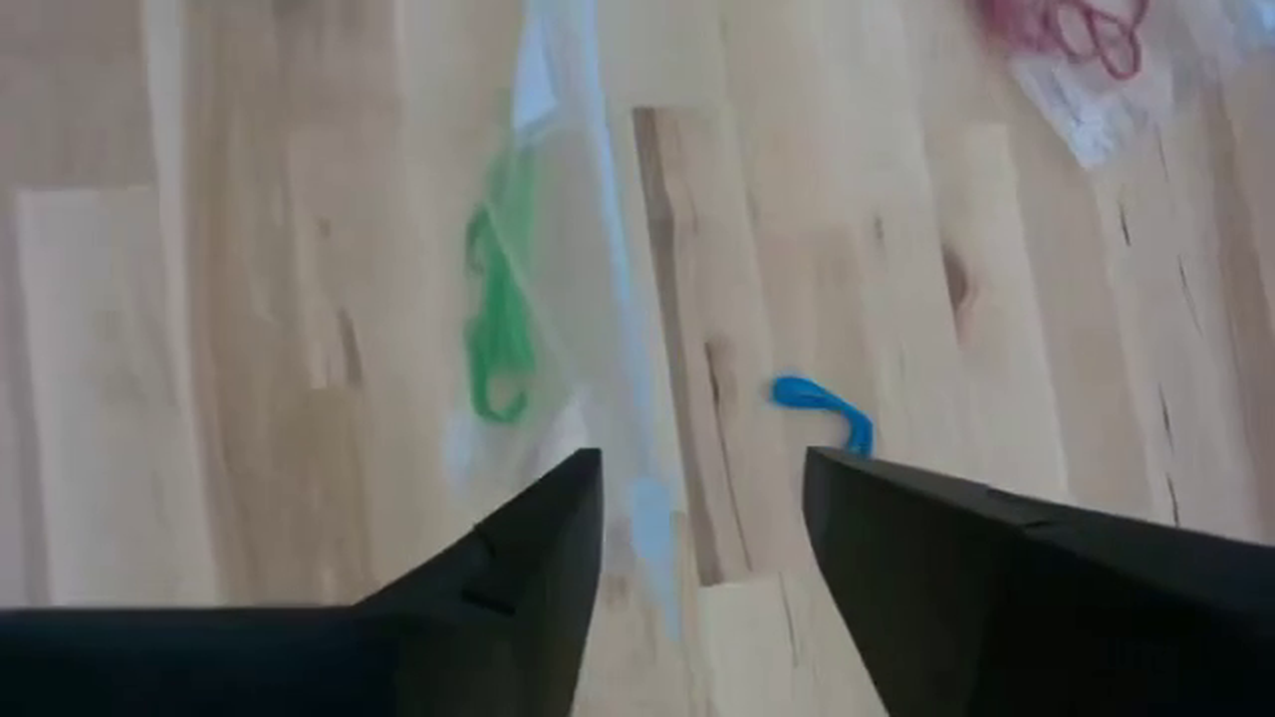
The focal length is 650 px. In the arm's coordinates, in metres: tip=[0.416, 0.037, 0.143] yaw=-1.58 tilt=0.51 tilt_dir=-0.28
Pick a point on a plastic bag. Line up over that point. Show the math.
Plastic bag: at (1198, 36)
Where the gripper would land: (614, 457)
Gap right in the picture ≈ 0.293 m
Gap up in the picture ≈ 0.210 m
Picture right, in the arm's axes = (cos(yaw), sin(yaw)) = (cos(-1.58), sin(-1.58)) = (-0.009, -1.000)
Picture up, in the arm's axes = (-sin(yaw), cos(yaw)) = (1.000, -0.009)
Move = gap right × picture right + gap up × picture up = 0.293 × (-0.009, -1.000) + 0.210 × (1.000, -0.009) = (0.207, -0.295) m
Goal = tip + move = (0.416, 0.037) + (0.207, -0.295) = (0.623, -0.258) m
Distance to move = √(0.207² + (-0.295)²) = 0.360 m
Lined up to begin with (within 0.02 m)? 0.360 ≥ 0.02, so no
